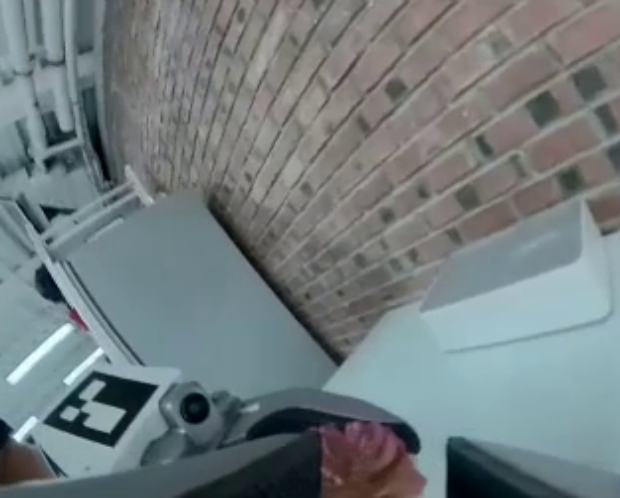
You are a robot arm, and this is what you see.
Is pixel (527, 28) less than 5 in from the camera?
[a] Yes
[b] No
b

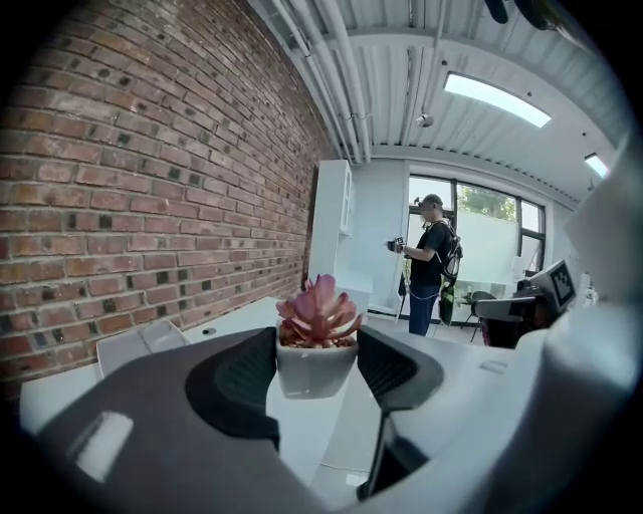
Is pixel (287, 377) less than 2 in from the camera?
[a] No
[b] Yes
a

